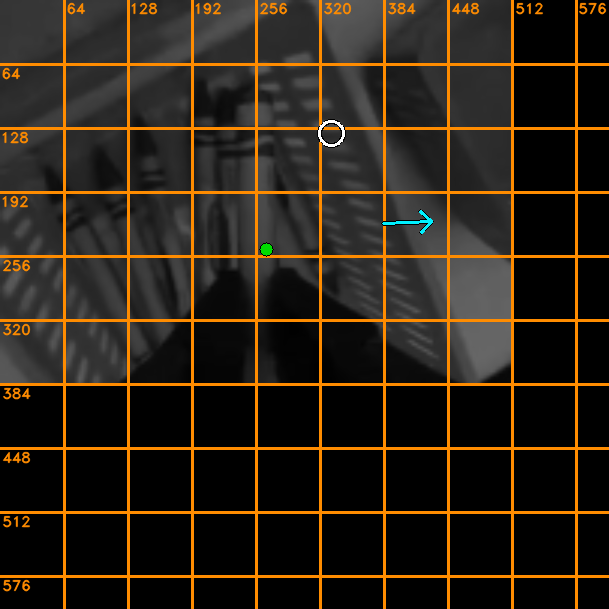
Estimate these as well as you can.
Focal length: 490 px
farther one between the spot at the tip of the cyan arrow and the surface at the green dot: spot at the tip of the cyan arrow
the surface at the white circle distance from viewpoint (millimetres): 150
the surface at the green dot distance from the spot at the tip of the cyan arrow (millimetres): 142
